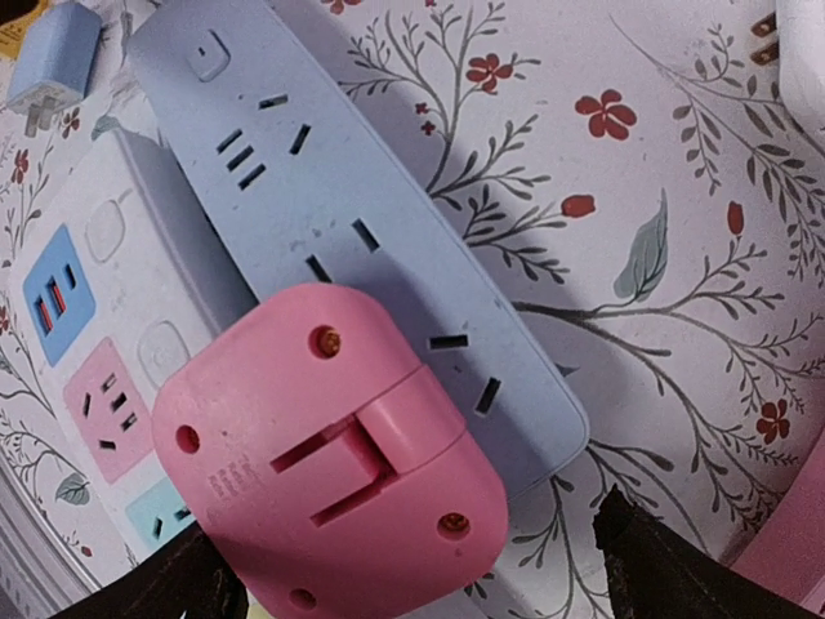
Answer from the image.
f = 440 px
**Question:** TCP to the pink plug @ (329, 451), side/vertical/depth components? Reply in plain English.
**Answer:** 16 mm left, 32 mm up and 6 mm back in the gripper frame.

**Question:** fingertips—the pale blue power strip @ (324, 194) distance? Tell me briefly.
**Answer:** Close to 80 mm.

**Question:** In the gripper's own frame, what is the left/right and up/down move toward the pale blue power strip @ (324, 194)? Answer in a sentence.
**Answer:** To center the pale blue power strip @ (324, 194) on the tool axis, the gripper moves 21 mm left and 70 mm up.

